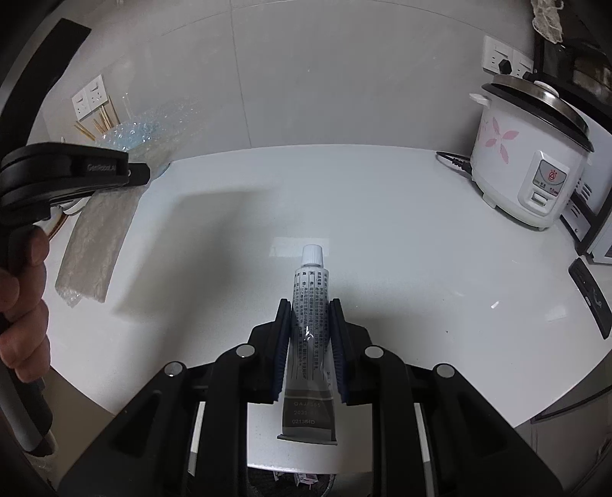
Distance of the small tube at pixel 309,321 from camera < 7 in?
yes
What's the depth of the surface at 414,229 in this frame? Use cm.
around 29.8 cm
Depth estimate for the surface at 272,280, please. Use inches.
around 10.0 in
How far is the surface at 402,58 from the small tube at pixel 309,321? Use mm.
around 491 mm
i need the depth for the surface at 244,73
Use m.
around 0.361 m
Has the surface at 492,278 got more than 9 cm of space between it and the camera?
yes
